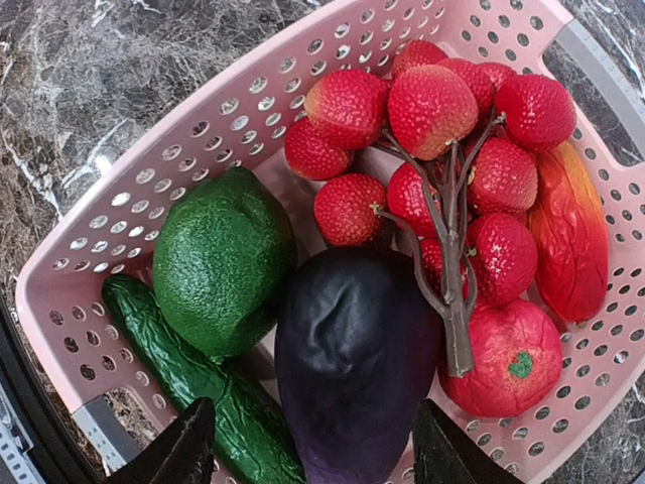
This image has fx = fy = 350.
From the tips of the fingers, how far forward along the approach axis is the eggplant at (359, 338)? 3.2 cm
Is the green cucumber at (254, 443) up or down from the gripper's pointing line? down
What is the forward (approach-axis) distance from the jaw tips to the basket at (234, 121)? 8.7 cm
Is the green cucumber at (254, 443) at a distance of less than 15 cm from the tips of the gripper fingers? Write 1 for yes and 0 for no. 1
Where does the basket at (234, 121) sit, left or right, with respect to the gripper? left
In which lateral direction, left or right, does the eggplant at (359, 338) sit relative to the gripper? right
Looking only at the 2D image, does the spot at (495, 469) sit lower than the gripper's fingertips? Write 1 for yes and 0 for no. 1
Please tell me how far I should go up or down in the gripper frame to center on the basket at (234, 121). 7.4 cm up
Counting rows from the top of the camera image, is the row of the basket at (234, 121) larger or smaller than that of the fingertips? smaller
